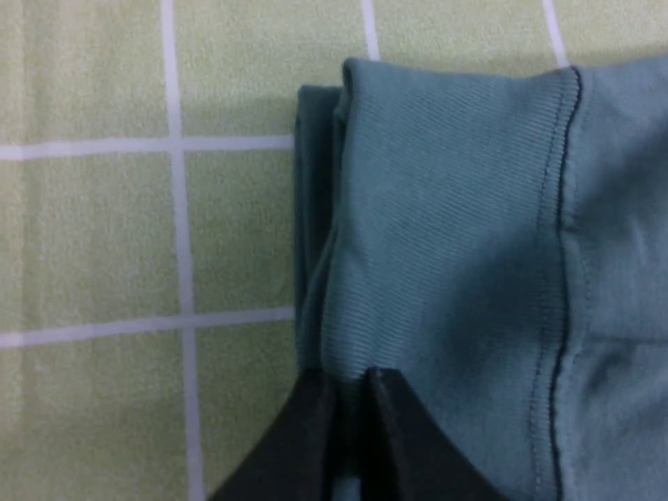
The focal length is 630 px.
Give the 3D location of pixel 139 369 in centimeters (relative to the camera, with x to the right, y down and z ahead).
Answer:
(-4.0, 2.4, 12.9)

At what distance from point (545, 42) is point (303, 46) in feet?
0.209

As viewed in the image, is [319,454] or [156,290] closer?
[319,454]

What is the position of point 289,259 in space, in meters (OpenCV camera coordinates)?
(-0.010, 0.002, 0.140)

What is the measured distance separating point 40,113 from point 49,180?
17mm

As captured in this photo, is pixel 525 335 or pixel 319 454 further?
pixel 525 335

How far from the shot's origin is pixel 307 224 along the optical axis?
140mm

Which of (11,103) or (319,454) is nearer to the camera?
(319,454)

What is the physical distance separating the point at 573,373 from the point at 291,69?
0.097 metres

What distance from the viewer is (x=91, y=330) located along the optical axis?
5.11 inches

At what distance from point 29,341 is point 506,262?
0.343 feet

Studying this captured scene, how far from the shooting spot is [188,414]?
0.127m

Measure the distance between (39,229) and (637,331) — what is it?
0.448 feet

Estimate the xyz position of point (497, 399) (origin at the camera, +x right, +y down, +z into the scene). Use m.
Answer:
(0.035, 0.032, 0.136)

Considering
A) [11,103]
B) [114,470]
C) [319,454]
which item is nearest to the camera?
[319,454]

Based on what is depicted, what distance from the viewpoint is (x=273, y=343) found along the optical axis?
0.438ft

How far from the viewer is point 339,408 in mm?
113

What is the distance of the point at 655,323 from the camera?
14.8cm

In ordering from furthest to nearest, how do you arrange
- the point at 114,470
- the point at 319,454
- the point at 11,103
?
the point at 11,103 > the point at 114,470 > the point at 319,454

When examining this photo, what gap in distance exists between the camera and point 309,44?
156mm

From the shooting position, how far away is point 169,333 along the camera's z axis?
0.431ft

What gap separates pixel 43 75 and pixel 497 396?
12.5cm

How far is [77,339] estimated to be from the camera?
12.9 cm
